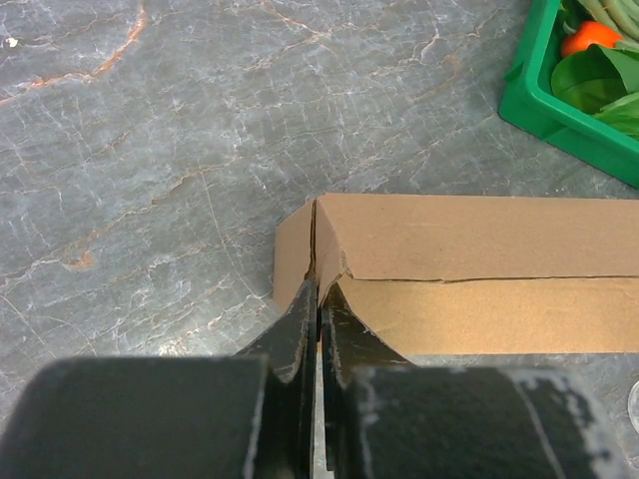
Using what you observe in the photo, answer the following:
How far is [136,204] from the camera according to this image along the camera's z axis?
31.3 centimetres

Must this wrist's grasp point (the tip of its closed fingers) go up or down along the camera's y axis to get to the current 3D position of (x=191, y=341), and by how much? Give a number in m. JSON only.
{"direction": "down", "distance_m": 0.061}

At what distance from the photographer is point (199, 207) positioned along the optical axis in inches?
12.74

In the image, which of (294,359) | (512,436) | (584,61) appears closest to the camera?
(512,436)

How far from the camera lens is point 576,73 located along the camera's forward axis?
0.399 metres

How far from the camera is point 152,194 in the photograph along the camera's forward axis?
0.317 meters

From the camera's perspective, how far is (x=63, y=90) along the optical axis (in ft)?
1.029

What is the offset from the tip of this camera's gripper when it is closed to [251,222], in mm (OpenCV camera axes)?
(-61, -35, 182)

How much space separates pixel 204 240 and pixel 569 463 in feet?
1.034

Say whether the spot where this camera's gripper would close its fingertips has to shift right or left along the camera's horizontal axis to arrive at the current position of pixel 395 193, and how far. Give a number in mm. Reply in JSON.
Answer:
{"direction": "right", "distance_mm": 67}

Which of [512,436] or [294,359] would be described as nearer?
[512,436]

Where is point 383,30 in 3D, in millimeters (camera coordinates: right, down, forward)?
(58, -208, 385)

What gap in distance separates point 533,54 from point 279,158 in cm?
24.4

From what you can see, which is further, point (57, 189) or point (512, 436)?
point (57, 189)

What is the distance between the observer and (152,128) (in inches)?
12.77

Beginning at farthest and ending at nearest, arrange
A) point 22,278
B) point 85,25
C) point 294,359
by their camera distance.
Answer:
point 85,25
point 22,278
point 294,359

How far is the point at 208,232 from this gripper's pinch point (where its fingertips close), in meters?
0.199

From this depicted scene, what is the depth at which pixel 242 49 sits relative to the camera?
1.151 ft

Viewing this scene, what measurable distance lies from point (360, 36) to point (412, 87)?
71 millimetres

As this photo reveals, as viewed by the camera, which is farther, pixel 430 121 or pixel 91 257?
pixel 430 121

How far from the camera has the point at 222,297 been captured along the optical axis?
1.040 ft

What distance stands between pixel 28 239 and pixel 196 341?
0.148 metres

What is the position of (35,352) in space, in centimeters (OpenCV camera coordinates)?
(-21.3, 8.2, 28.4)

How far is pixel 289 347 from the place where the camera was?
3.34 inches

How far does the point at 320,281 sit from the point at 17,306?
0.271m

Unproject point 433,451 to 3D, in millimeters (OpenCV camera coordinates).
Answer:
(8, 16, 29)

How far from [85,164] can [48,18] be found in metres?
0.127
